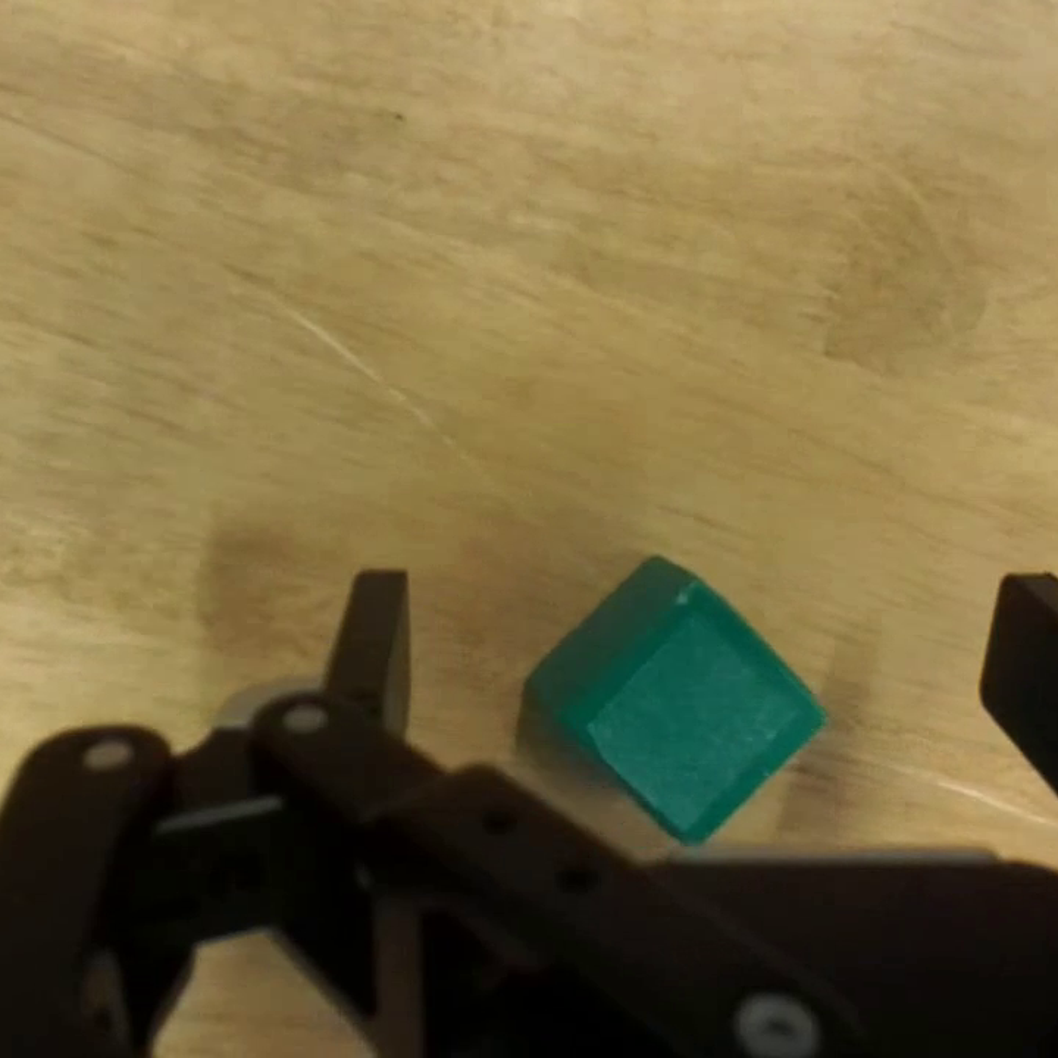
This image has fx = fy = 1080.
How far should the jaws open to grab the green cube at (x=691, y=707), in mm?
40 millimetres
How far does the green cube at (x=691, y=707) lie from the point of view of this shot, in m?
0.169 metres
